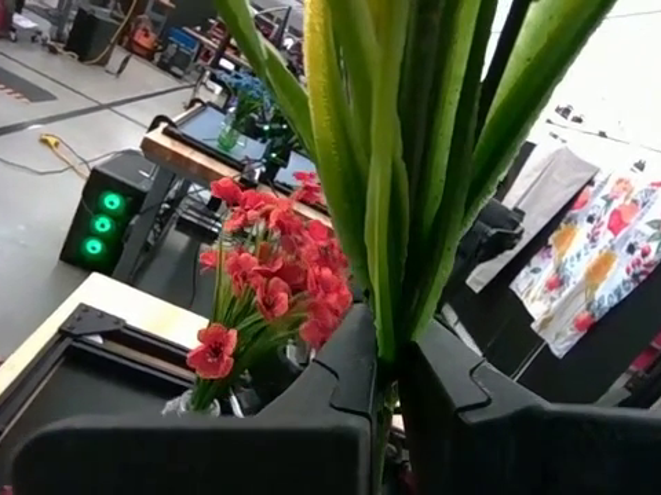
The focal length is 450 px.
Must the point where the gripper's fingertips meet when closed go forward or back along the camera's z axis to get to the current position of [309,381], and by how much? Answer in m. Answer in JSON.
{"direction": "back", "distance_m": 0.041}

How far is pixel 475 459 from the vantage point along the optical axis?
1.95 inches

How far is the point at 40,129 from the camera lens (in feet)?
10.03

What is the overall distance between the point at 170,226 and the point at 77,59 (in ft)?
12.55

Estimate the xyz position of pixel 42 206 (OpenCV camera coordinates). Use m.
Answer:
(-1.469, -0.207, 2.307)

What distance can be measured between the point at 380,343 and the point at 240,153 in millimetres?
1703

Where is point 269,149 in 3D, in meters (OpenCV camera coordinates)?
(-0.222, -0.358, 1.637)

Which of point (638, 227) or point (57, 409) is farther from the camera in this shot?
point (638, 227)

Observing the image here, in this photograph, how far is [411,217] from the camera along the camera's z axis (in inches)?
3.41

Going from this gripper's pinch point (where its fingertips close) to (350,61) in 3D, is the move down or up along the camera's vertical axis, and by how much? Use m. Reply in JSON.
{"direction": "up", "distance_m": 0.054}

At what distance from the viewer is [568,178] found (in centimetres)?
335.7

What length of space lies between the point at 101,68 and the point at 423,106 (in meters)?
6.15

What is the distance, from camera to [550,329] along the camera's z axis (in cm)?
287.6

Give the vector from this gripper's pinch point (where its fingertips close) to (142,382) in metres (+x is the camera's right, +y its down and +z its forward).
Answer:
(-0.240, 0.143, 0.432)

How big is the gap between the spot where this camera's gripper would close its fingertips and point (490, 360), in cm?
353.1

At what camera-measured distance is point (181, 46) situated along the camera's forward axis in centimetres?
574.4

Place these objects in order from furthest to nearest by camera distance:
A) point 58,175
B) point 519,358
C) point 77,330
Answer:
point 519,358 > point 58,175 > point 77,330

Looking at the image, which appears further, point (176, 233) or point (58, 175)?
point (58, 175)

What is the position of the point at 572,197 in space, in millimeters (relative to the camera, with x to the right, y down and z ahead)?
(1814, -377, 3275)

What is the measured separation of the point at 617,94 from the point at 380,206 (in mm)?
4546

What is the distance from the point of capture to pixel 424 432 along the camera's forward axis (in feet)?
0.23

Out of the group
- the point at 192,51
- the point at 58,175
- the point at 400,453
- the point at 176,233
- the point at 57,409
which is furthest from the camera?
the point at 192,51

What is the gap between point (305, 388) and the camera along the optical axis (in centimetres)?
6.6

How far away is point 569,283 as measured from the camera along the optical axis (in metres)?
2.91

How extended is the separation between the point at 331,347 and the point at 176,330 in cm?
61.9

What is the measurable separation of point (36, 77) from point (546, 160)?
436.7cm

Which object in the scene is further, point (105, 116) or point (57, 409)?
point (105, 116)
